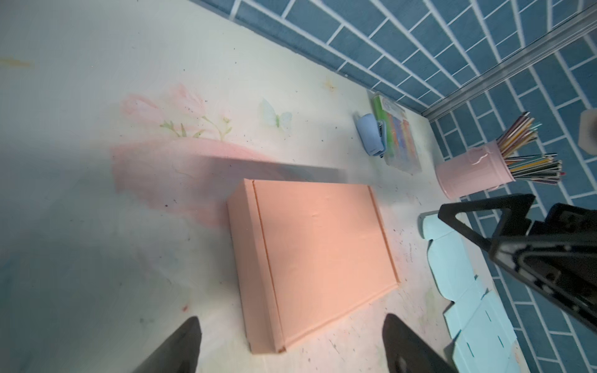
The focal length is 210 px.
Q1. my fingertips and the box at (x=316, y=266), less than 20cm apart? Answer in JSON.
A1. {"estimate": true}

